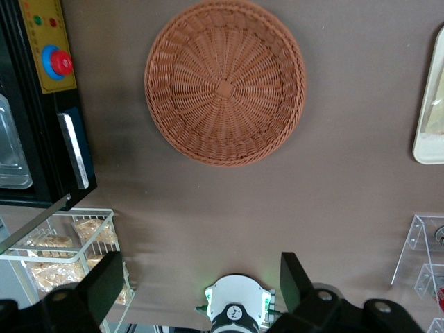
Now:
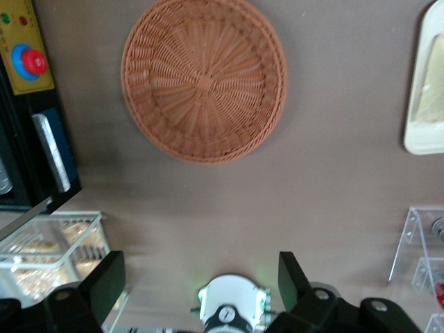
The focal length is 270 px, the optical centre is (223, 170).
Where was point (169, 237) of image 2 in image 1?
[179, 236]
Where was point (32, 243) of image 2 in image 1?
[46, 238]
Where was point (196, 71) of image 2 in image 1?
[217, 76]
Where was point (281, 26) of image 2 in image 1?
[301, 37]
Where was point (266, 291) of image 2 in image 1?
[271, 291]
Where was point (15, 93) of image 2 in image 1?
[43, 92]
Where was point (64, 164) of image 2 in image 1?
[84, 161]
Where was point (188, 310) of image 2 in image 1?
[194, 308]
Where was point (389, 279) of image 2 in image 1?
[391, 283]
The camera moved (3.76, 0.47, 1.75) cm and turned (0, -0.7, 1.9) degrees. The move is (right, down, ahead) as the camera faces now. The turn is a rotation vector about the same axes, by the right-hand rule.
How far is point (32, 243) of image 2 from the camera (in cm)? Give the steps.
Match in image 1: (46, 238)
Lens distortion: small
Without the rotation = (46, 238) rotated by (0, 0.7, -1.9) degrees = (53, 243)
Disparity in x = 53 - 32 = 21 px
Pixels from centre = 53 - 223 = -170 px
Depth = (focal length * move right - pixels from centre * move ahead) / disparity = (270 * 3.76 - (-170) * 1.75) / 21 = (1015.2 - (-297.5)) / 21 = 1312.7 / 21 = 62.5 cm
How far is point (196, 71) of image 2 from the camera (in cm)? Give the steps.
Match in image 1: (217, 76)
Lens distortion: small
Without the rotation = (217, 76) rotated by (0, 0.7, -1.9) degrees = (217, 76)
Disparity in x = 217 - 196 = 21 px
Pixels from centre = 217 - 223 = -6 px
Depth = (focal length * move right - pixels from centre * move ahead) / disparity = (270 * 3.76 - (-6) * 1.75) / 21 = (1015.2 - (-10.5)) / 21 = 1025.7 / 21 = 48.8 cm
